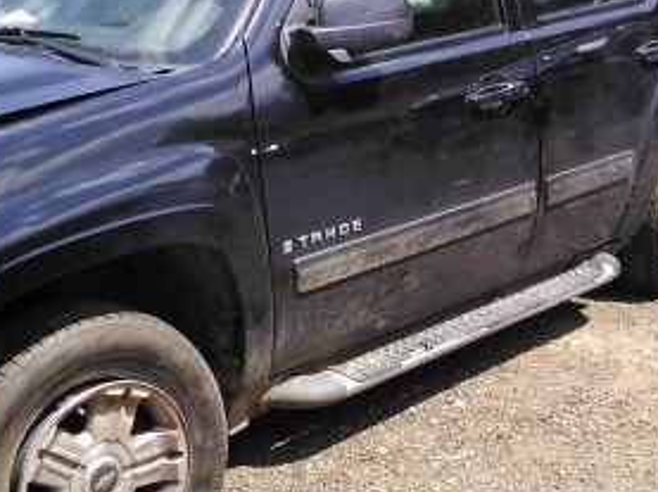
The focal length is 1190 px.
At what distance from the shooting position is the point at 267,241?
3.40 meters

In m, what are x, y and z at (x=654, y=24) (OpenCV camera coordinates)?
(1.27, -0.87, 4.84)

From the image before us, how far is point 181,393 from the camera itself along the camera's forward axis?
3.26 m

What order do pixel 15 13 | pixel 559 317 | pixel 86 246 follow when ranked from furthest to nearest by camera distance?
pixel 559 317
pixel 15 13
pixel 86 246

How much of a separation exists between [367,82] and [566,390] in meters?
1.59

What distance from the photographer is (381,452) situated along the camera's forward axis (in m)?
4.08

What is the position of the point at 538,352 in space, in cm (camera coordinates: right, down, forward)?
(84, 43, 496)

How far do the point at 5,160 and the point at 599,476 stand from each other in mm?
2206

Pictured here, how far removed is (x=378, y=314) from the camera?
3.87m

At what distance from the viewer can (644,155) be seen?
4915mm

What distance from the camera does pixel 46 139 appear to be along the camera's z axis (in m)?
2.92

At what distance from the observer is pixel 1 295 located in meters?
2.78

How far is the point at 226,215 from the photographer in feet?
10.7

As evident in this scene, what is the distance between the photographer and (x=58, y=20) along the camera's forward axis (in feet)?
12.1

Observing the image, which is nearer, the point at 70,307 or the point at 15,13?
the point at 70,307

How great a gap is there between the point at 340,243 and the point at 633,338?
1.93m

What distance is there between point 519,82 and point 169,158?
1.53 meters

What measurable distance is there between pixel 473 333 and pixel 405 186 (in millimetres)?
630

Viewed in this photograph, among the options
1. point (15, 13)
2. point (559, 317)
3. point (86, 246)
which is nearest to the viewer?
point (86, 246)

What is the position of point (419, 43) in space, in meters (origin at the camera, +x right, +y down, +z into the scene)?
(0.29, -0.65, 3.88)

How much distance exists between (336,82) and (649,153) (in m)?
1.88

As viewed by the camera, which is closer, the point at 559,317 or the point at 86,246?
the point at 86,246
